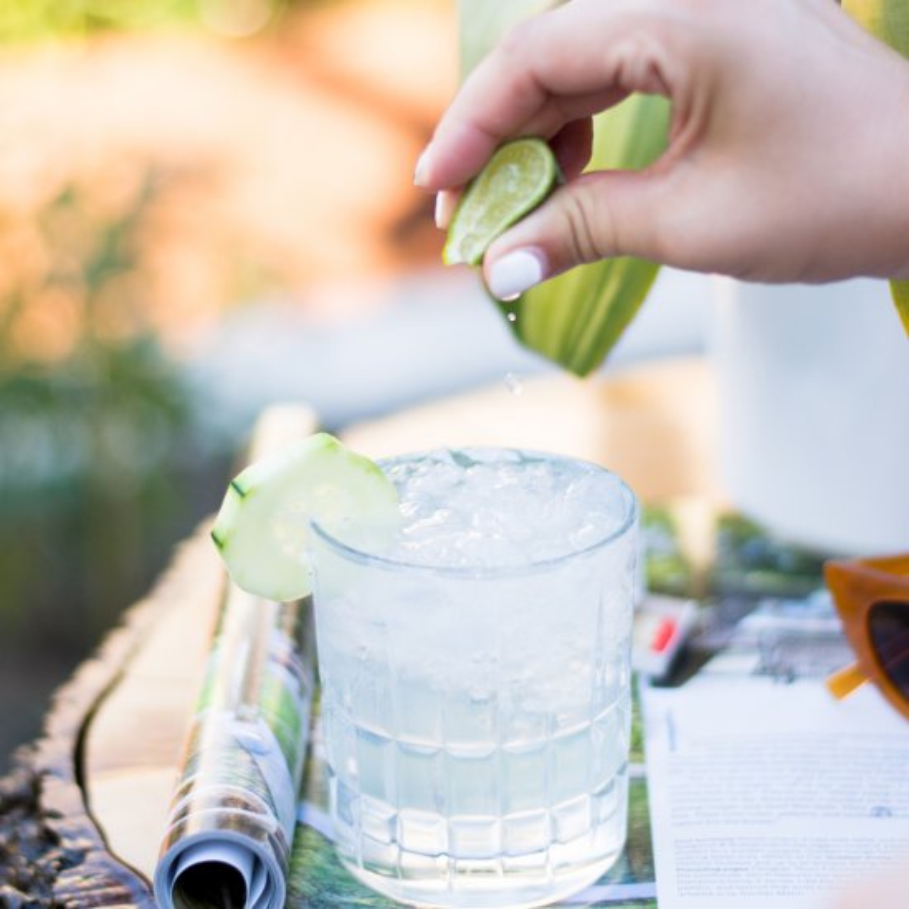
Along the viewing direction, how far away is the glass rim? Roughly is fine. Spell it out. four hundred eighty-three millimetres
Along the viewing direction, how far away is the lime peel? Roughly is fine. Spell it out. five hundred forty-five millimetres
Along the viewing direction, how far away is point column 785, row 174? Roughly is fine. Spell it out. five hundred twelve millimetres
Along the viewing direction, how far away is point column 823, row 174? Roughly is fine. Spell it out. five hundred twelve millimetres
Along the viewing direction, how far away is point column 577, row 541? Roughly is fine. Spell it out. five hundred seven millimetres
Along the viewing direction, how far away is point column 625, row 304? Roughly is fine. Spell it out. six hundred thirty-one millimetres
